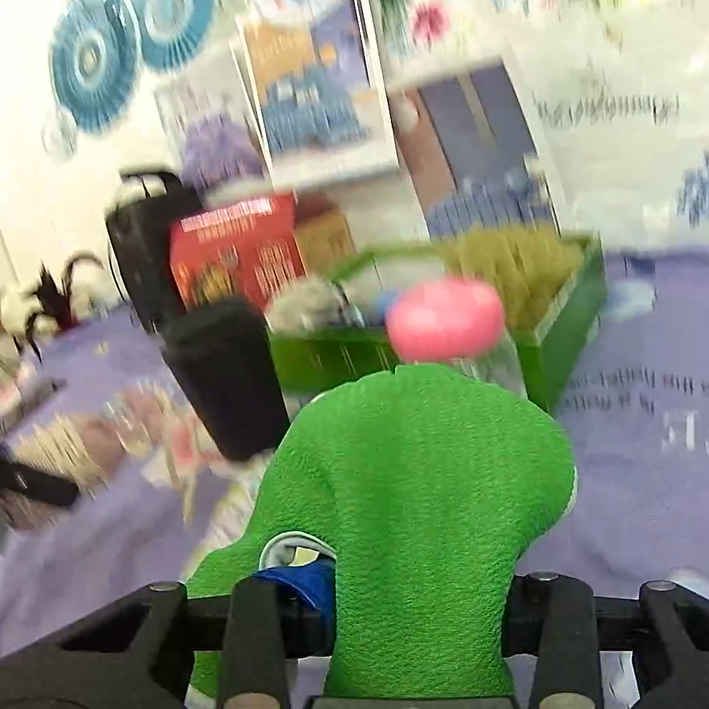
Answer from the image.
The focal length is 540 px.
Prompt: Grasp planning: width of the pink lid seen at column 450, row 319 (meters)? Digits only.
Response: 0.06

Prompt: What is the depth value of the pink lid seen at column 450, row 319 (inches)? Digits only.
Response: 11

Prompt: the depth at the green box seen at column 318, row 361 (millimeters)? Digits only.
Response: 465

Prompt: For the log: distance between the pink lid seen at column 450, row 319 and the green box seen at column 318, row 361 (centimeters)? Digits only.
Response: 22

